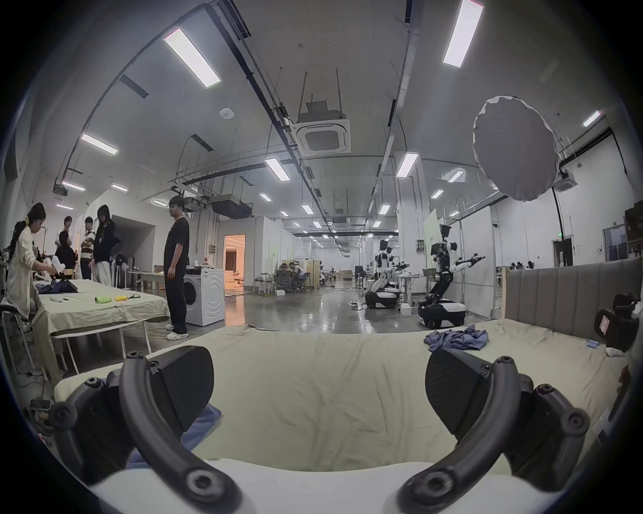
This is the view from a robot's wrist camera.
How far away does the shirt seen at (456, 339) sit from the point where this was shot? Roughly is fine. 2 feet
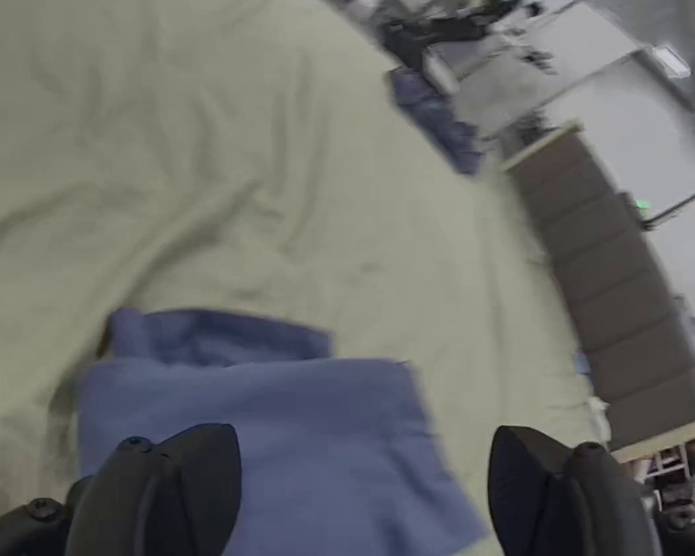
How far away does the spot at (437, 22) sit from the point where this was shot? Roughly is fine. 8 feet
